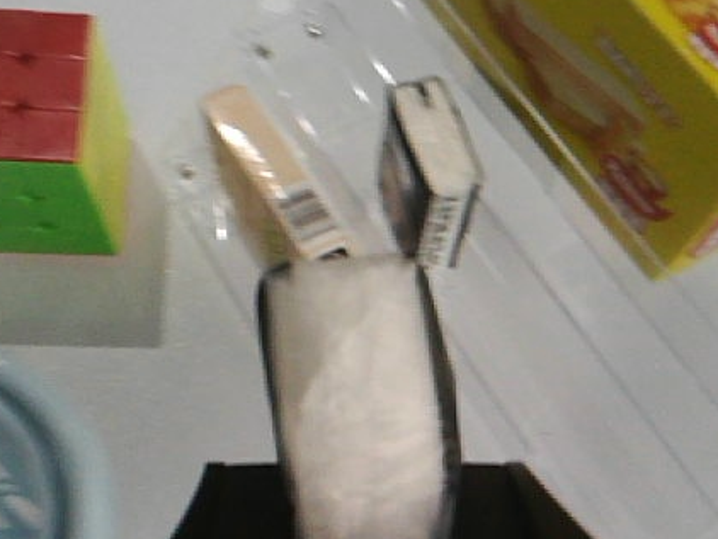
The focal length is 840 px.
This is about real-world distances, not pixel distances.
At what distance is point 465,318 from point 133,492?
7.89 inches

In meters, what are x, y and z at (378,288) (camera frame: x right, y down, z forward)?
(0.003, 0.002, 0.108)

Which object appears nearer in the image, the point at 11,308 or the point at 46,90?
the point at 46,90

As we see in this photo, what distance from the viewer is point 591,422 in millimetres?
453

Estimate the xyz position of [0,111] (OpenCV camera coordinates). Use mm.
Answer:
(-167, -74, 395)

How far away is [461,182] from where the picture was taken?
1.101 ft

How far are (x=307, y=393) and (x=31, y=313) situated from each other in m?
0.382

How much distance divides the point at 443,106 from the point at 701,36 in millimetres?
111

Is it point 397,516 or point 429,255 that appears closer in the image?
point 397,516

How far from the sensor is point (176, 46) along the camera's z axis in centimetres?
53.5

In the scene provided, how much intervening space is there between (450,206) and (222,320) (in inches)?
6.59

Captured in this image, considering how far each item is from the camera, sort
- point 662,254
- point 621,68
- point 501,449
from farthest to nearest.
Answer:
point 501,449
point 662,254
point 621,68

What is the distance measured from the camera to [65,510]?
22.7cm

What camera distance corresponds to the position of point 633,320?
0.484m

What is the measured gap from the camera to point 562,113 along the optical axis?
12.68 inches

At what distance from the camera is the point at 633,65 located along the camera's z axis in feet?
0.911

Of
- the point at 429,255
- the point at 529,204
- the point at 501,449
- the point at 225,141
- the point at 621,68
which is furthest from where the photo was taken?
the point at 529,204

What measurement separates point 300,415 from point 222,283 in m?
0.371

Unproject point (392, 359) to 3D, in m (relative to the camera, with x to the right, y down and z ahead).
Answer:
(0.004, 0.011, 0.105)

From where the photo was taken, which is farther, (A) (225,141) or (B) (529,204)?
(B) (529,204)

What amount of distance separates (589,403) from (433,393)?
37.7 cm

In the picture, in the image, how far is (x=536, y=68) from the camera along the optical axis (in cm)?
32.2

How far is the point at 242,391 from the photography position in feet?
1.443
